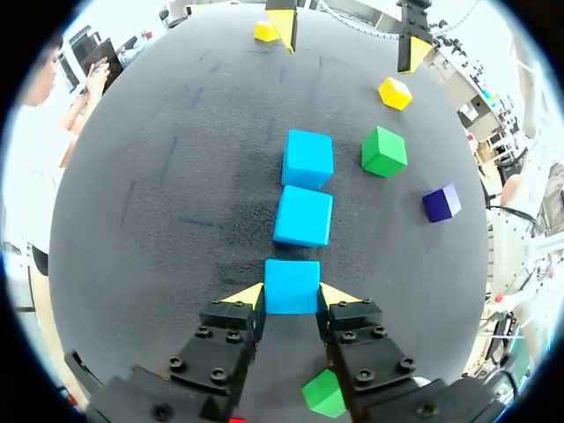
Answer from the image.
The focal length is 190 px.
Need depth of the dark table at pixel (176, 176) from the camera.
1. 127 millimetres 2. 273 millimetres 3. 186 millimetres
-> 1.
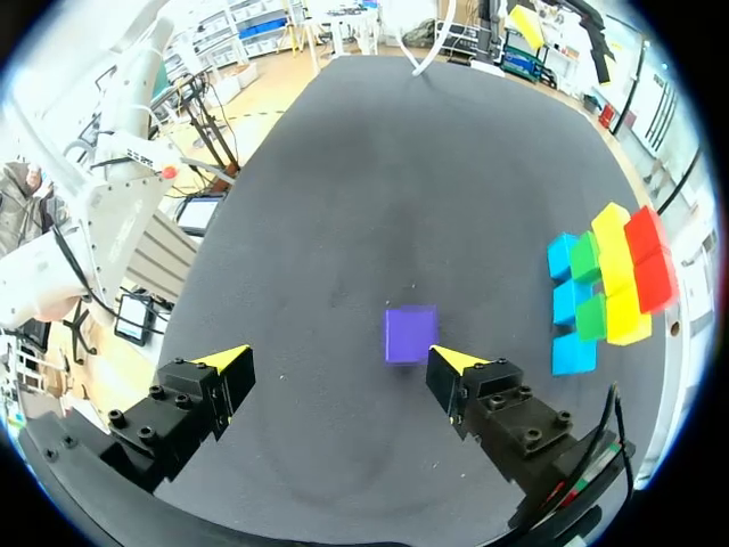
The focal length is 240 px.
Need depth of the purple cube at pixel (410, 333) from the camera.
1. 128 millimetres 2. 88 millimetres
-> 1.
